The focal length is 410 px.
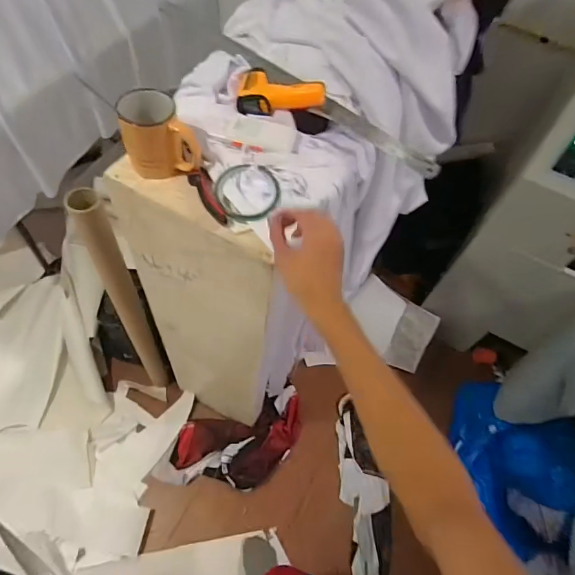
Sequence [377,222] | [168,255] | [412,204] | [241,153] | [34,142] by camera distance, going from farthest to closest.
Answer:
[34,142], [412,204], [377,222], [168,255], [241,153]

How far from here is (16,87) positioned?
3.583 feet

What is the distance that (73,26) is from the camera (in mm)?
1202

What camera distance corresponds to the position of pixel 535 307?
136.3 centimetres

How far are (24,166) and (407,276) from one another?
4.436ft

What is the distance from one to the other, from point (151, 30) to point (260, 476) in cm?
156.4

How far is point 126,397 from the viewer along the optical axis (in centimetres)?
142.4

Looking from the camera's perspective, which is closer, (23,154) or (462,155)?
(23,154)

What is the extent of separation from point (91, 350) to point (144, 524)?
0.58m

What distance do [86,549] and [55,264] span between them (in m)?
0.99

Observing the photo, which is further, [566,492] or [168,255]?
[566,492]

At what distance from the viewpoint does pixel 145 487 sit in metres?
1.30

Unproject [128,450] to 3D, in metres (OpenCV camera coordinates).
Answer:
(-0.522, 0.533, 1.338)

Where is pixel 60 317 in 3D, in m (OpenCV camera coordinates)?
(-0.805, 0.106, 1.445)

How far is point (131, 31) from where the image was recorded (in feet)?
4.53

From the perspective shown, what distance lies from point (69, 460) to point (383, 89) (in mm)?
1367

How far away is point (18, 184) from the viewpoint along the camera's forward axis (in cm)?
121.0

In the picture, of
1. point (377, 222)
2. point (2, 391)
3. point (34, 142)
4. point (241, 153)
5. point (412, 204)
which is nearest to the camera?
point (241, 153)

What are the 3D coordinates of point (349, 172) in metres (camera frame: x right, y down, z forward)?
(0.100, -0.185, 0.661)

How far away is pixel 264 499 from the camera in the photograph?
132.1 cm

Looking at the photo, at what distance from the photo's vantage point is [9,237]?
5.730ft

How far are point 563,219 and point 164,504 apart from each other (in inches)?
57.49
